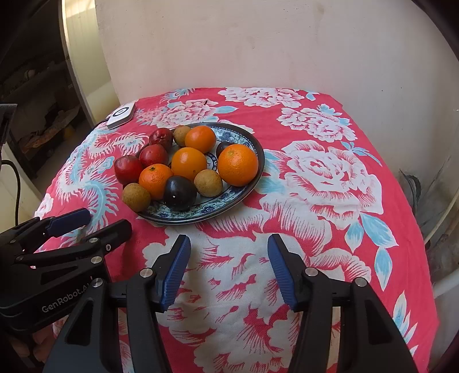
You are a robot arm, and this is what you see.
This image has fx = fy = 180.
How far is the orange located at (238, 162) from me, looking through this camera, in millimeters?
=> about 134 millimeters
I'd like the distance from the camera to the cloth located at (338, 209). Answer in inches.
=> about 5.4 inches
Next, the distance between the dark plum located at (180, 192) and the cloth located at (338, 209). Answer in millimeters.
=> about 136 millimeters
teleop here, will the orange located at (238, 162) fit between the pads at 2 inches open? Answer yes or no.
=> yes
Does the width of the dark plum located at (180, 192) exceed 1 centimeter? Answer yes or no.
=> yes
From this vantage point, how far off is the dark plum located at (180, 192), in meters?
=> about 0.130 meters
